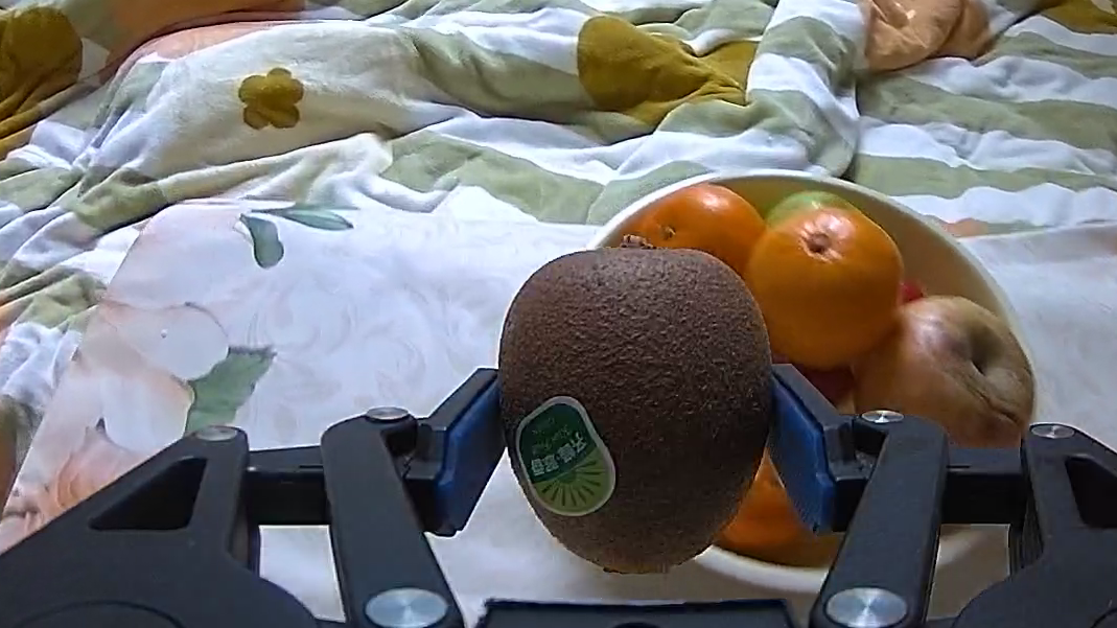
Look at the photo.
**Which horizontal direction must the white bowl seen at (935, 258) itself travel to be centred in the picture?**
left

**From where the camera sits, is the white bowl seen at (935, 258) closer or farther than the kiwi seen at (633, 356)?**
farther

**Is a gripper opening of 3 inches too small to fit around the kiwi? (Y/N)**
N

